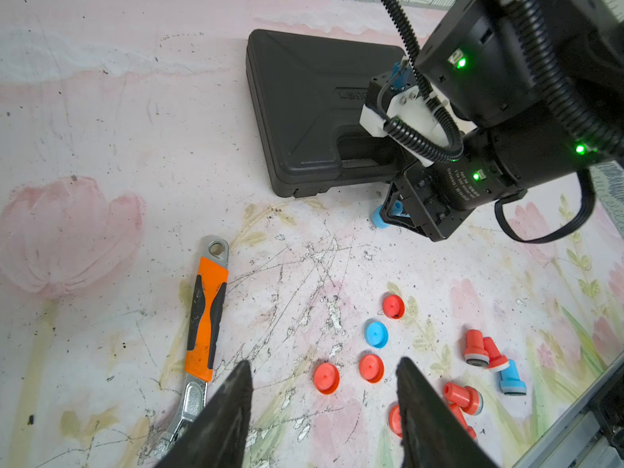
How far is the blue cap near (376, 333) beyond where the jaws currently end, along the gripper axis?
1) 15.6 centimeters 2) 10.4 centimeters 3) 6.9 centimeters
1)
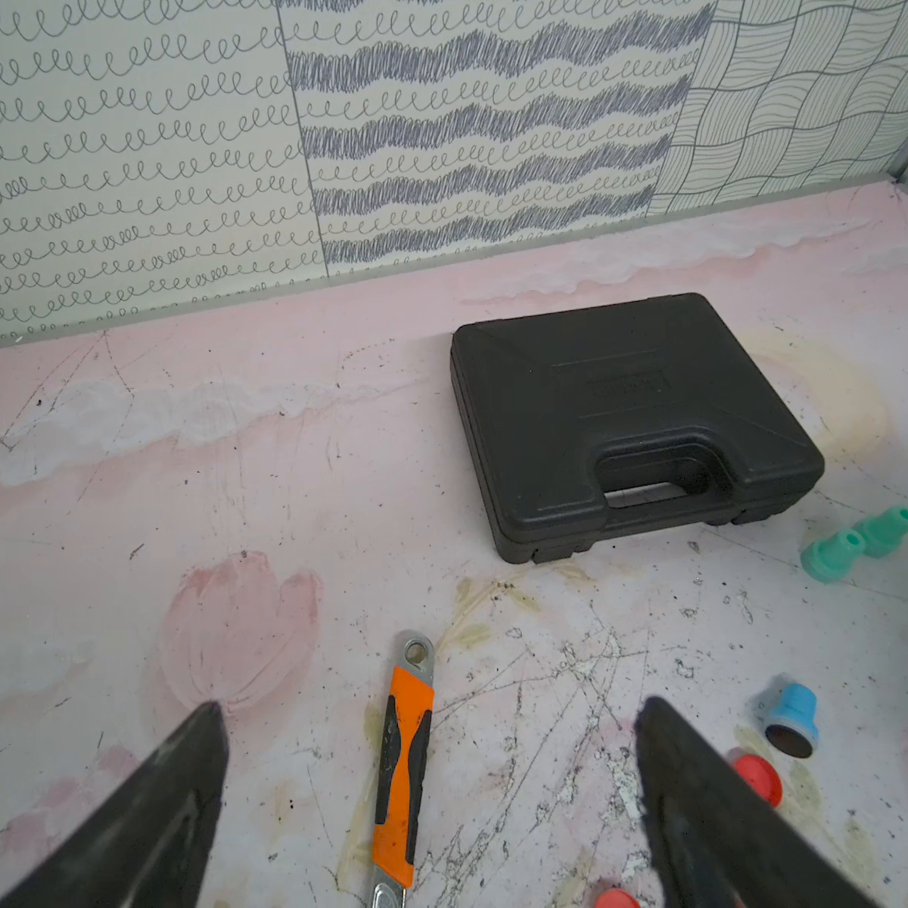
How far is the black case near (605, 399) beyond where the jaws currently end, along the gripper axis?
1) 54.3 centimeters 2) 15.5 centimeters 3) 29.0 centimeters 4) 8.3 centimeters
3)
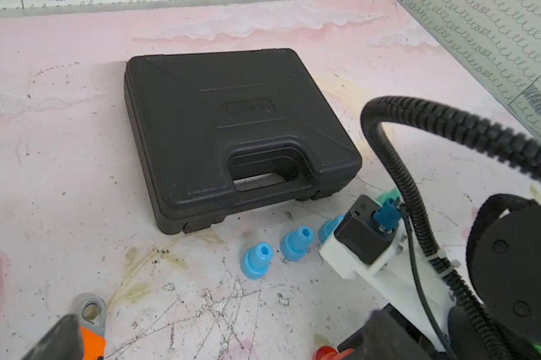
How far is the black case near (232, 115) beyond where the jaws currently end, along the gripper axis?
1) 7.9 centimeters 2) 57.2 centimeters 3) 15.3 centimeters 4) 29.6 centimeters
4)
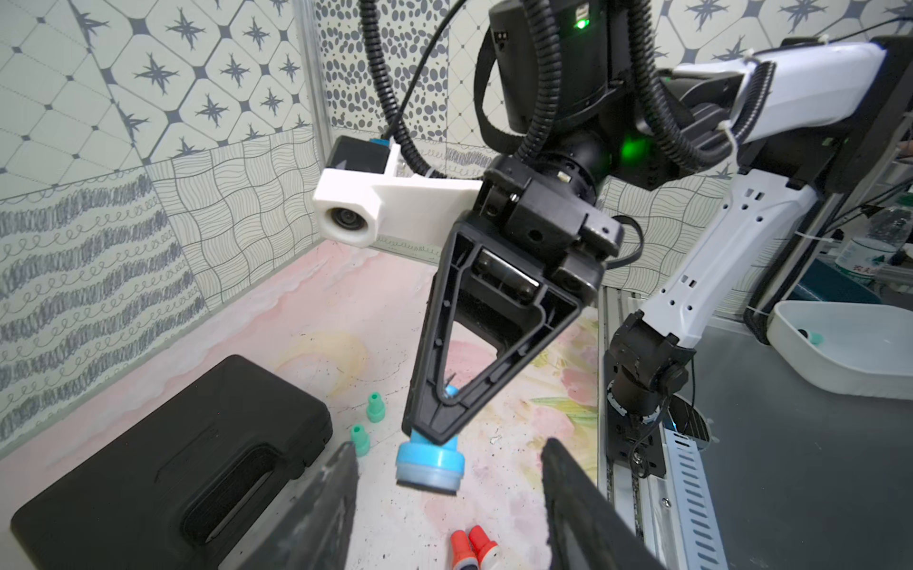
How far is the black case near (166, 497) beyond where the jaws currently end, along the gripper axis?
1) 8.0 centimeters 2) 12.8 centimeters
2)
